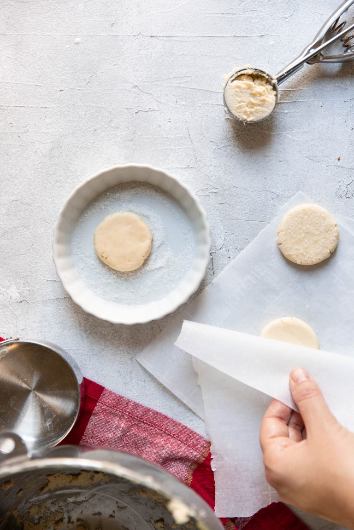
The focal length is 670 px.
The scene depth at the round cookie dough disc at (x=308, y=234) is fifty-five centimetres.
The distance between the lens and the spot at (x=32, y=160) is fifty-seven centimetres.
The estimated depth of the spot at (x=310, y=31) from the camera is fifty-seven centimetres.
The scene depth at the spot at (x=114, y=104) is fifty-seven centimetres.
The spot at (x=209, y=301) appears at a camera distance of fifty-six centimetres.
